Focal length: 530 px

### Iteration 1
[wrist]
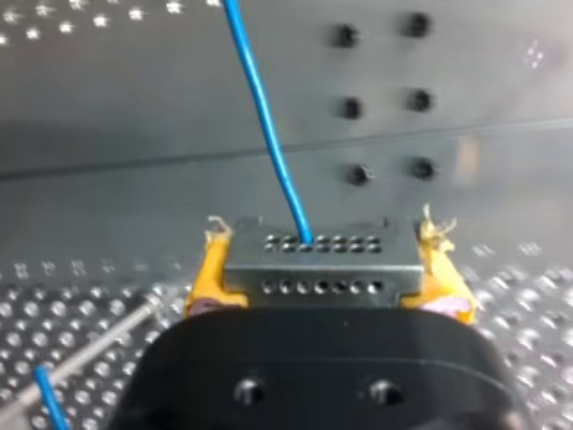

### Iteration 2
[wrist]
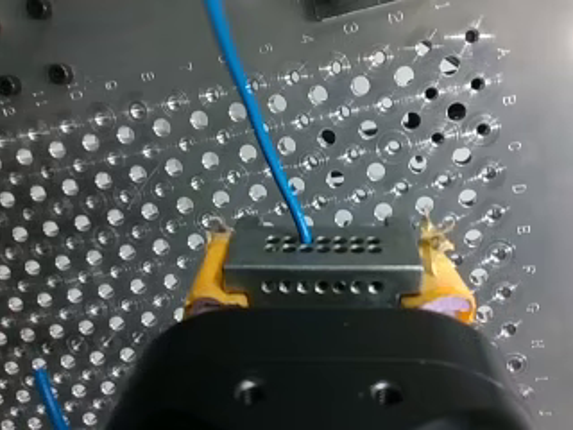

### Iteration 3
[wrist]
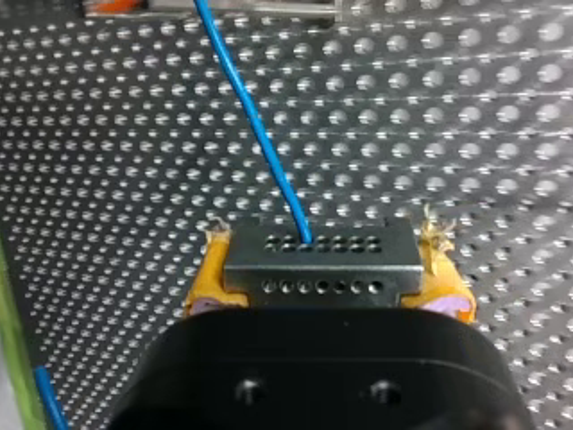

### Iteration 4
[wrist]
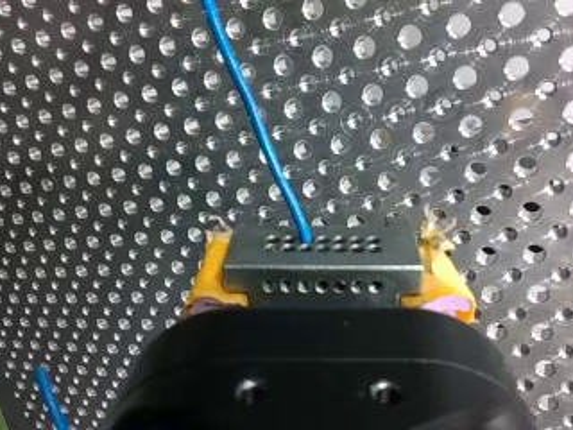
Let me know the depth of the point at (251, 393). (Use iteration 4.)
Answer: Approx. 7.5 cm.
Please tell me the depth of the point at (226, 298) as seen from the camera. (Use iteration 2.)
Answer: Approx. 11.9 cm.
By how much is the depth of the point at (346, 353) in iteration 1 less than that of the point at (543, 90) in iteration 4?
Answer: 13.1 cm.
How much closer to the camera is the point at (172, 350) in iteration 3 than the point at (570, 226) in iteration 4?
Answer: 13.9 cm.
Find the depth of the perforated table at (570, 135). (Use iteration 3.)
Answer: Approx. 27.2 cm.
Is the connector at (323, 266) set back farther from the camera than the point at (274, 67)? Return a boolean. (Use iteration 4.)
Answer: False
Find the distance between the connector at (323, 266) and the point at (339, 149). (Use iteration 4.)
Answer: Approx. 14.7 cm.
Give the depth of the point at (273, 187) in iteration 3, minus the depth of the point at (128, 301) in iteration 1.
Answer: 6.3 cm.
